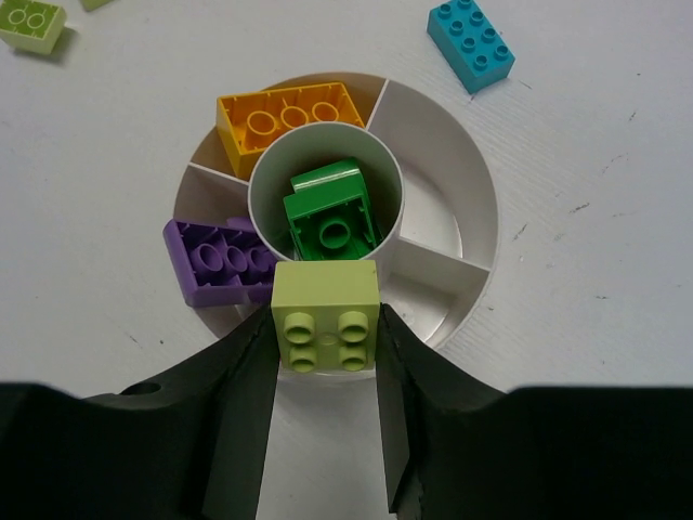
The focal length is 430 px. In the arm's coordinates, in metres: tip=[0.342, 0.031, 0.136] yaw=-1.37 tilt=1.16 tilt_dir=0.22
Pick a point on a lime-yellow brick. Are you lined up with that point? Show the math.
Lime-yellow brick: pixel (325, 314)
Spot straight below the gripper: (328, 313)
Gap right in the image ≈ 0.000 m
Gap up in the image ≈ -0.003 m
Image right, in the arm's axes = (cos(yaw), sin(yaw)) = (cos(-1.37), sin(-1.37)) = (0.199, -0.980)
Image up, in the arm's axes = (-sin(yaw), cos(yaw)) = (0.980, 0.199)
Move = gap right * image right + gap up * image up = 0.000 * (0.199, -0.980) + (-0.003) * (0.980, 0.199) = (-0.003, -0.001) m
New position = tip + move = (0.342, 0.031) + (-0.003, -0.001) = (0.339, 0.030) m
Length of the move = sqrt((-0.003)^2 + (-0.001)^2) = 0.003 m
Lined up (within 0.02 m)? 0.003 < 0.02, so yes
